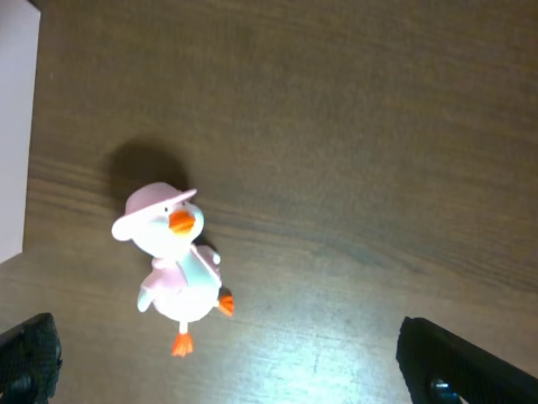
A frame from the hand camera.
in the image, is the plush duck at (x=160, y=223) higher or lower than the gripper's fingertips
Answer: higher
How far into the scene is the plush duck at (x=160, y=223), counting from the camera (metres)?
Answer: 0.248
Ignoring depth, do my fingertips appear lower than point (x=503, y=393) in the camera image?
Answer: no
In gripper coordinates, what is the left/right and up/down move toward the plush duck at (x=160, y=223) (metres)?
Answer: left: 0.050 and down: 0.046
